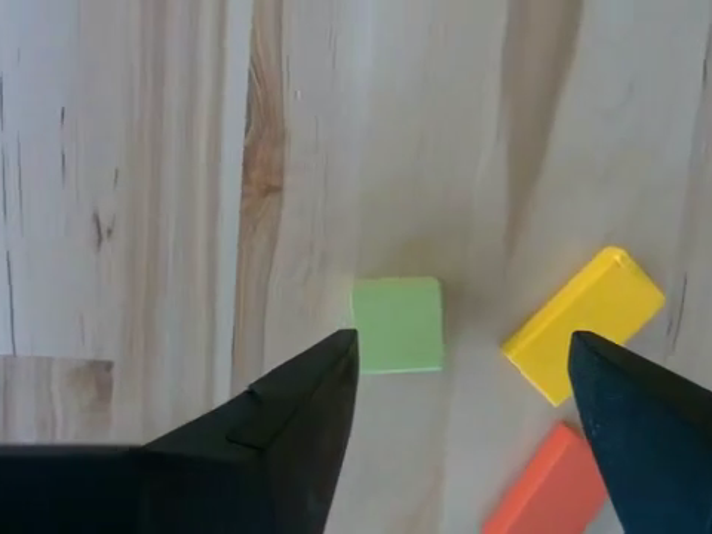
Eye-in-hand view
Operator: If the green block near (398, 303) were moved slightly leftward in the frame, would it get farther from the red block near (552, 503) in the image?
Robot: Yes.
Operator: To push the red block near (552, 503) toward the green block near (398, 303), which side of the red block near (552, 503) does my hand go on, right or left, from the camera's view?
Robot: Right.
